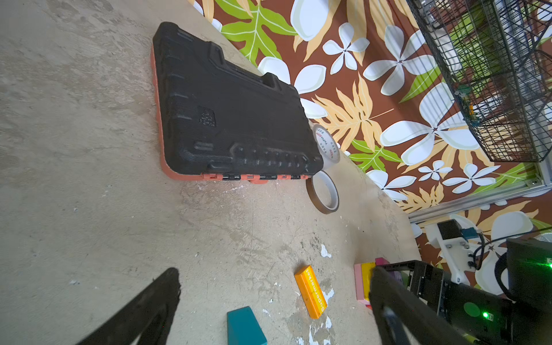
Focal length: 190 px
Q1. Operator question: how far should I jog the arm left/right and up/down to center on the tool case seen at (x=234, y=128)?
1: 2 in right / 1 in up 2: 2 in left / 1 in up 3: 2 in left / 1 in down 4: 2 in right / 1 in down
A1. 2: 2 in left / 1 in up

Q2. Operator question: how far should I jog the arm left/right and up/down to center on the teal block seen at (x=246, y=333)?
1: 1 in right / 5 in down 2: 1 in left / 5 in down 3: 1 in right / 5 in up 4: 1 in left / 5 in up
A2. 2: 1 in left / 5 in down

Q3. Which way should I jog the tool to line it up with the orange block seen at (x=305, y=278), left or right?
1: left 2: right
A3. 2: right

Q4. How far past the fingertips, in the pointing direction, is the orange block seen at (x=305, y=278)?
1: 1 in 2: 3 in 3: 5 in 4: 2 in
A4. 3: 5 in

